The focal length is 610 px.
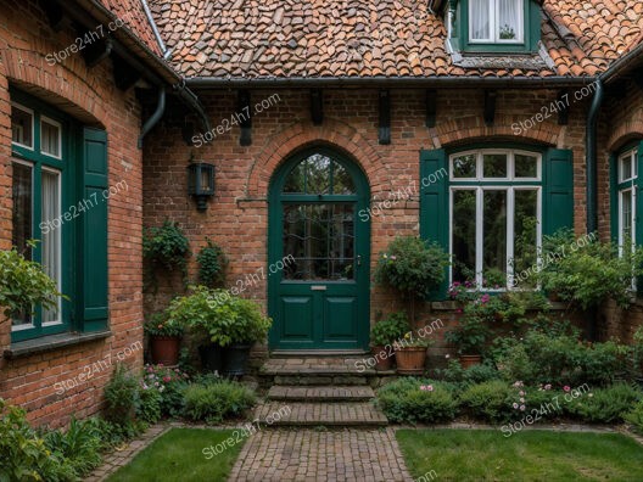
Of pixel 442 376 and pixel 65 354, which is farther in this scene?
pixel 442 376

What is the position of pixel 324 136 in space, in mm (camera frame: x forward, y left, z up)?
(9009, -44, 1537)

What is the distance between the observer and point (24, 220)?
19.0 feet

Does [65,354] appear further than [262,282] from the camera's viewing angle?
No

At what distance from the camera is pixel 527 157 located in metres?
9.35

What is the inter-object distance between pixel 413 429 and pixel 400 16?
20.9 feet

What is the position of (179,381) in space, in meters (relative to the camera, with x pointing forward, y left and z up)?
(7.86, 1.83, -1.81)

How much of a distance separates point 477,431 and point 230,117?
549cm

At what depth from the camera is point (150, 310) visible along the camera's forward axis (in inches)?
354

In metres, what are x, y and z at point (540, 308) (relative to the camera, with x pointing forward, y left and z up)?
(8.80, -3.14, -0.97)

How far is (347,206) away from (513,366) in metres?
3.30

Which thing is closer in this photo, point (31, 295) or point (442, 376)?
point (31, 295)

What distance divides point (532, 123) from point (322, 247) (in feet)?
11.9

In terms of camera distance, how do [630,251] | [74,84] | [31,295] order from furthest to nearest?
[630,251] → [74,84] → [31,295]

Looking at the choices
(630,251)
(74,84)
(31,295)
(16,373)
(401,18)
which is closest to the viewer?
(31,295)

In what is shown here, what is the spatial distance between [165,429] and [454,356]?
4.20 meters

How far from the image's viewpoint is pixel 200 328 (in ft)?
26.4

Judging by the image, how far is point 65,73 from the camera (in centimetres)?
594

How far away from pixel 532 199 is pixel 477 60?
2.24 m

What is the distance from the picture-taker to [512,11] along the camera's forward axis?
30.0 feet

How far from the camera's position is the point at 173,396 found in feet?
24.4

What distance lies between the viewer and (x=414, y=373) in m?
8.41

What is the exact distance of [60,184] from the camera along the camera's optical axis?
21.0 feet
